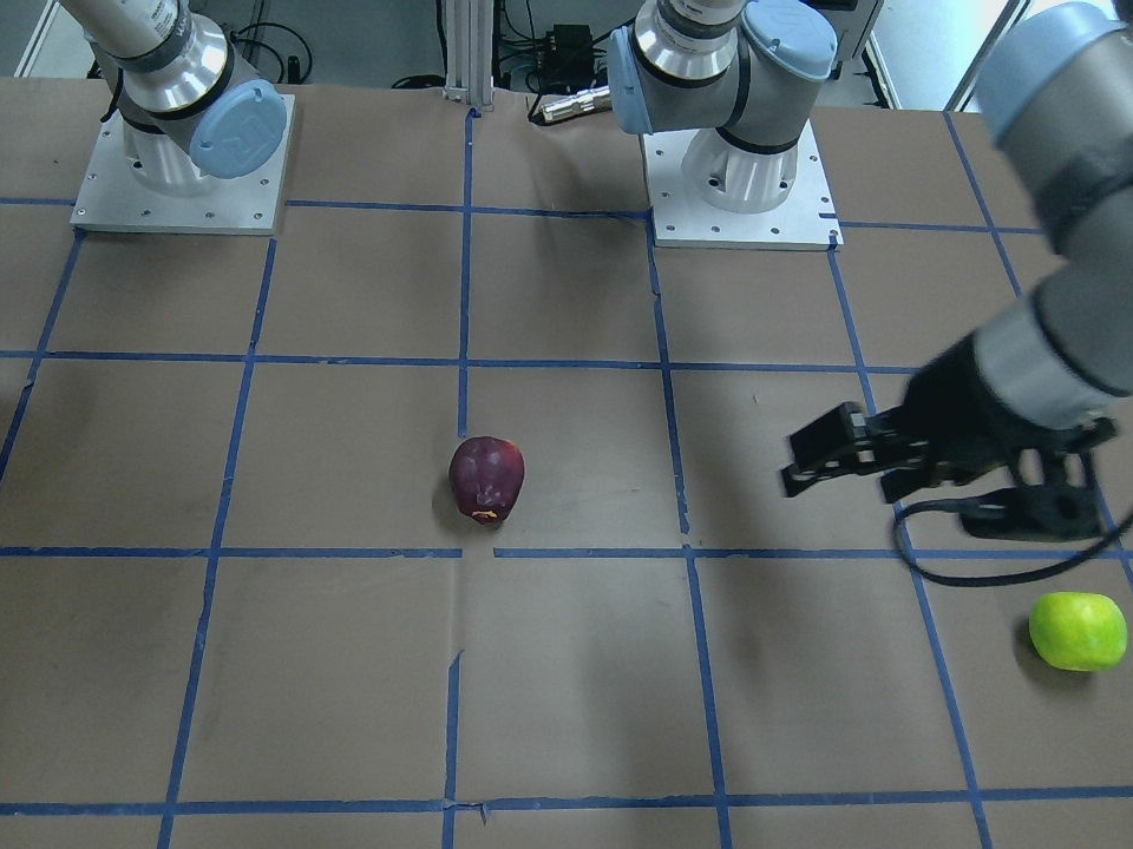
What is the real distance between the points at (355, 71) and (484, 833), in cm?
208.8
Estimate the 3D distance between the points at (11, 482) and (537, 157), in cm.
76.3
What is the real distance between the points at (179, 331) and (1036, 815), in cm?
102.0
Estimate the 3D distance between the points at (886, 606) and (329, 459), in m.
0.607
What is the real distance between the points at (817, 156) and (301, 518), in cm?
85.5
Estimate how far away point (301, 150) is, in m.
1.134
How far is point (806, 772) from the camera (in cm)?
76.4
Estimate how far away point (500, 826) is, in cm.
72.6
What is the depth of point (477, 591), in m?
0.833
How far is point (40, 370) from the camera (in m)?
0.941
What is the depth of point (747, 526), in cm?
88.5
